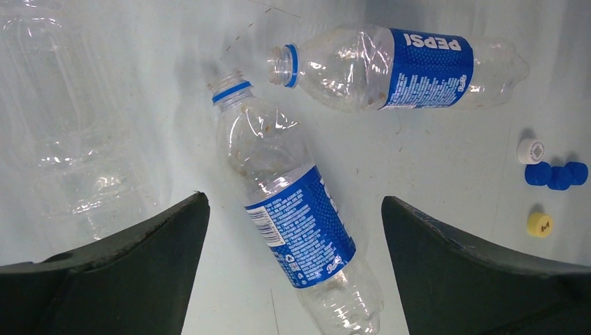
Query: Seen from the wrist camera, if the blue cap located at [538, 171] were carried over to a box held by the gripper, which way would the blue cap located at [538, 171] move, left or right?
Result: Left
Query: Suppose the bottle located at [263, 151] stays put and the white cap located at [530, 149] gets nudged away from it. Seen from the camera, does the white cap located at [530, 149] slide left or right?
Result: Right
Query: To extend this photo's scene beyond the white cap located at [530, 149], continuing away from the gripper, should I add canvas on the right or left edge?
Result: Right
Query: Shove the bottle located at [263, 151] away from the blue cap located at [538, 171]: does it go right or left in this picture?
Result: Left
